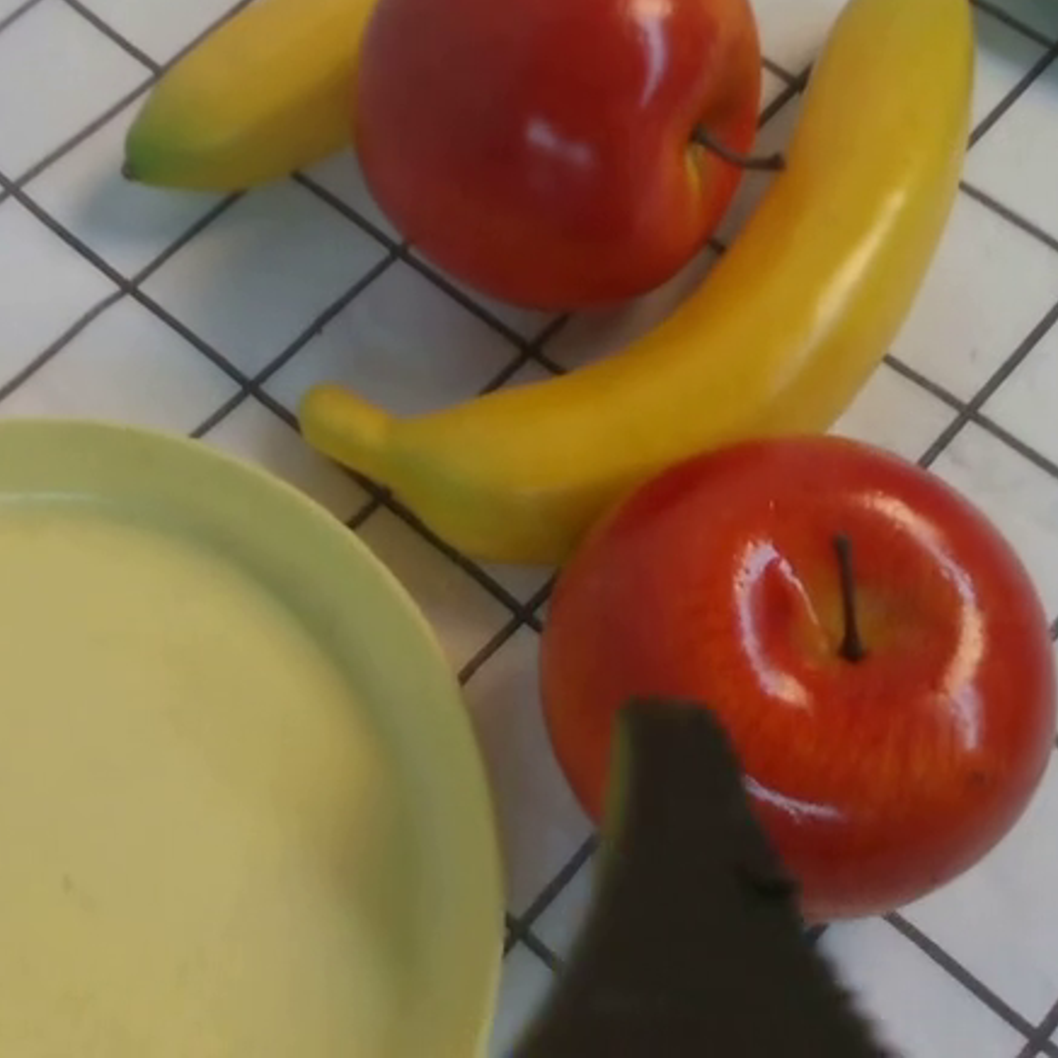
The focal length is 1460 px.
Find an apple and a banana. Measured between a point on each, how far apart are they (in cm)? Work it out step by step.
Apple: pixel (809, 587), depth ≈ 22.4 cm
Banana: pixel (766, 354), depth ≈ 27.3 cm
Difference across the image ≈ 4.1 cm
Depth difference = 27.3 - 22.4 = 4.9 cm
Distance = √(difference across the image² + depth difference²) = √(4.1² + 4.9²) = 6.4 cm
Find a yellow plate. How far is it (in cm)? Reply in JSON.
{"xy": [44, 742], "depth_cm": 29.0}
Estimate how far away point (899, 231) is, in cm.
28.1
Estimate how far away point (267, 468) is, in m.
0.31
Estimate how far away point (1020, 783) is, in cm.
21.9
